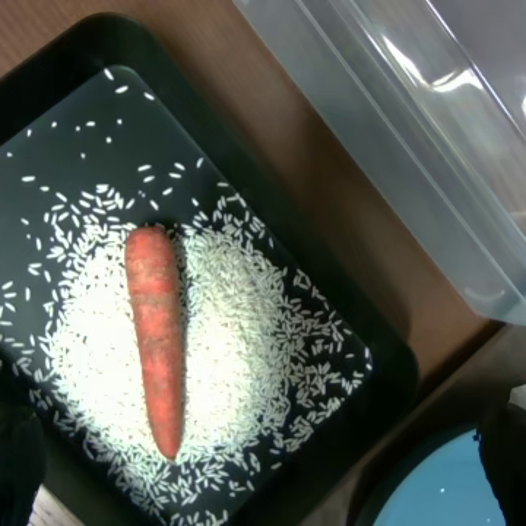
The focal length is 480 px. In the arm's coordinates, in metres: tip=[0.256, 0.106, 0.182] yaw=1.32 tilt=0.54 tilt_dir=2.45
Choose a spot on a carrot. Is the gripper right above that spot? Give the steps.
Carrot: pixel (149, 253)
Spot straight below the gripper: (178, 331)
Offset right in the image: about -0.017 m
Offset up in the image: about 0.042 m
Image right, in the arm's axes = (cos(yaw), sin(yaw)) = (cos(1.32), sin(1.32)) = (0.248, 0.969)
Image up, in the arm's axes = (-sin(yaw), cos(yaw)) = (-0.969, 0.248)
Move = offset right * image right + offset up * image up = -0.017 * (0.248, 0.969) + 0.042 * (-0.969, 0.248) = (-0.045, -0.006) m
New position = tip + move = (0.256, 0.106) + (-0.045, -0.006) = (0.211, 0.100) m
Distance to move = sqrt((-0.045)^2 + (-0.006)^2) = 0.045 m
Lined up (within 0.02 m)? 0.045 >= 0.02, so no
